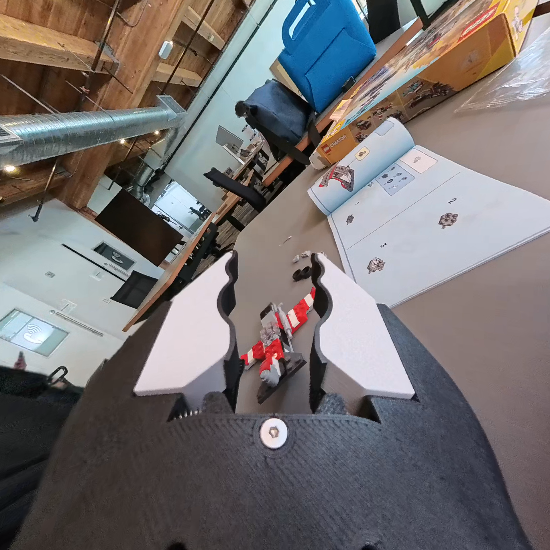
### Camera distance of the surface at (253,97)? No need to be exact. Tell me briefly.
That's 37in.

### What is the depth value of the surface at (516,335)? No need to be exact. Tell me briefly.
Estimated at 4in.

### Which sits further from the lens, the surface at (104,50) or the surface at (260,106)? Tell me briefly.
The surface at (104,50) is the more distant one.

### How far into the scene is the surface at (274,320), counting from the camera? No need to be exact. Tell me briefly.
I'd estimate 9in.

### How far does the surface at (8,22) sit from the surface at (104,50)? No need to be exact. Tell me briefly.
Best guess: 55in.

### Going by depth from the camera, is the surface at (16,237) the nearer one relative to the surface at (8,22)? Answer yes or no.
no

